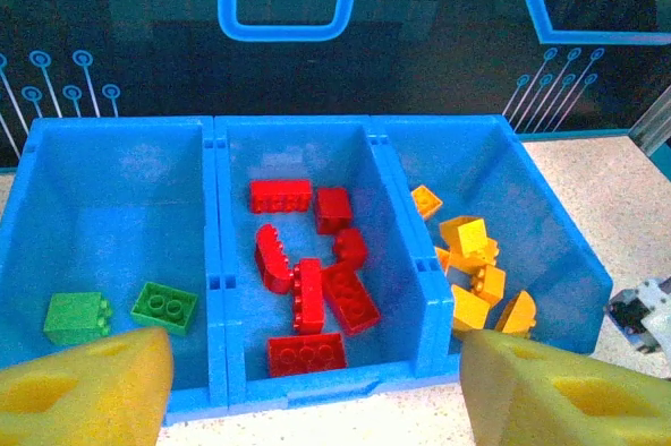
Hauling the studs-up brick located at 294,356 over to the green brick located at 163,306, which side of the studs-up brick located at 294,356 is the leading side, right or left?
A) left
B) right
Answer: A) left
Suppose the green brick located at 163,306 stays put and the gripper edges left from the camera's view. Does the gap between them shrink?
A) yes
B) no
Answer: A) yes
